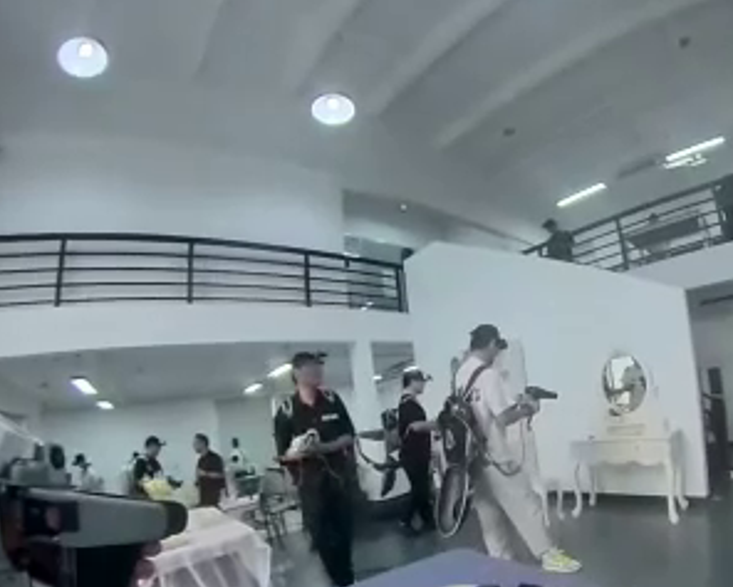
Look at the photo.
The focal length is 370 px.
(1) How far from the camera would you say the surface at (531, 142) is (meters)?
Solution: That's 6.3 metres.
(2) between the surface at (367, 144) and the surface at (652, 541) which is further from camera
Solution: The surface at (367, 144), by depth.
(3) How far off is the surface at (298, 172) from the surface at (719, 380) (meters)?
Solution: I'd say 6.6 metres.
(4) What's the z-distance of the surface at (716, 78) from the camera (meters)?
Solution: Roughly 4.0 metres.
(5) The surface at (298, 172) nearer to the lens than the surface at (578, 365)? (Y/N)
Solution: N
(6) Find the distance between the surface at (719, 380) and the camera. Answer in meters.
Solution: About 2.9 metres from the camera.
